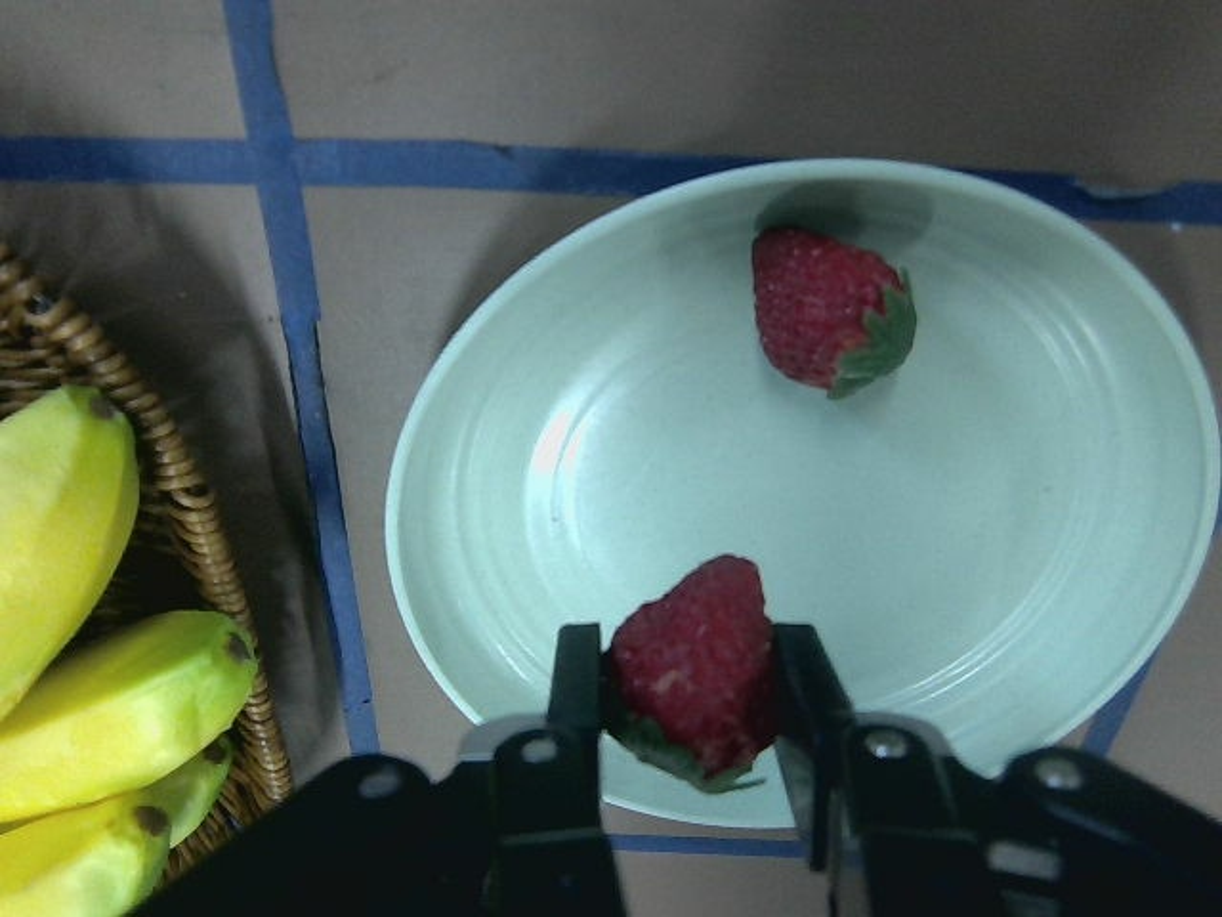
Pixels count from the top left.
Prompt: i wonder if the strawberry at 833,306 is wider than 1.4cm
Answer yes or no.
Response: Yes.

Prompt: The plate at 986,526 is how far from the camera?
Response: 23.1cm.

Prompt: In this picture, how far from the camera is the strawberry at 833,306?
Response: 17.6cm.

